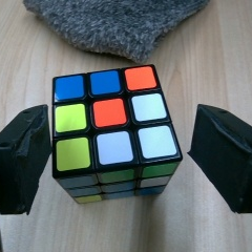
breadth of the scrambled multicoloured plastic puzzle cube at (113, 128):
5.0 centimeters
